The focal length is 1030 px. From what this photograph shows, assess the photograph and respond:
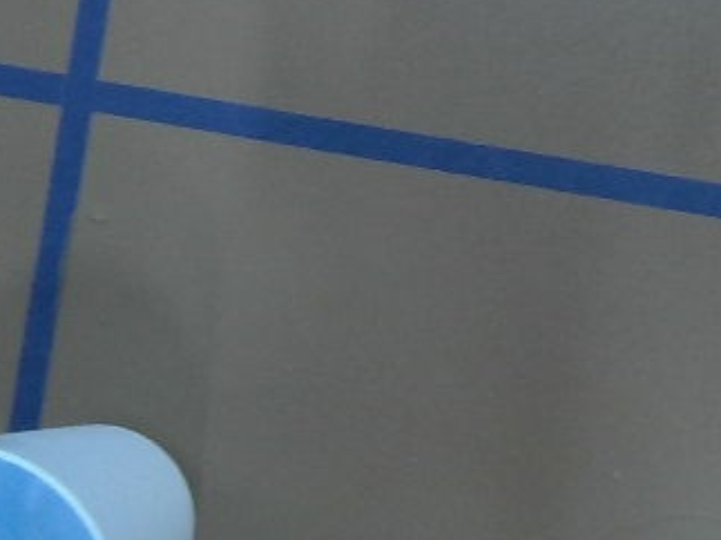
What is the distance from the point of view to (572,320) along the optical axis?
0.302 m

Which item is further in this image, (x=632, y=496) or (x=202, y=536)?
(x=202, y=536)

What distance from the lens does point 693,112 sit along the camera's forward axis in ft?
0.966

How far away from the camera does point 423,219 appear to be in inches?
12.15

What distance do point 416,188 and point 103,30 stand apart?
0.359ft

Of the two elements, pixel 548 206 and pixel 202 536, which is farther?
pixel 202 536

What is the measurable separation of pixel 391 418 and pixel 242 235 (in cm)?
7.2

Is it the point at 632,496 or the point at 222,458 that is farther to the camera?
the point at 222,458

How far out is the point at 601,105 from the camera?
29.9cm

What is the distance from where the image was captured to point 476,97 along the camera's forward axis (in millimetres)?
305

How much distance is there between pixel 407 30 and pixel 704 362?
0.132m

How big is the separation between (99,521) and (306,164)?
0.123m

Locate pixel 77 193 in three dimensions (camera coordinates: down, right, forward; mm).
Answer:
(-24, -88, 327)

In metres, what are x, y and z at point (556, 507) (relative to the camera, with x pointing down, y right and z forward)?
(0.070, 0.058, 0.305)

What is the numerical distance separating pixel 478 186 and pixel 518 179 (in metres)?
0.012

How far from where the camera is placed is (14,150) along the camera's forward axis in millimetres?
330

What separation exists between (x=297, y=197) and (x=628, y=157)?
100mm

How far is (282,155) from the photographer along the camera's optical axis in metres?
0.315

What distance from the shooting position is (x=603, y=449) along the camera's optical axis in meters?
0.302

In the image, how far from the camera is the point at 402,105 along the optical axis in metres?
0.309

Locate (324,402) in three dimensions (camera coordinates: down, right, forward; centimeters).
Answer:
(4.0, -1.1, 31.5)
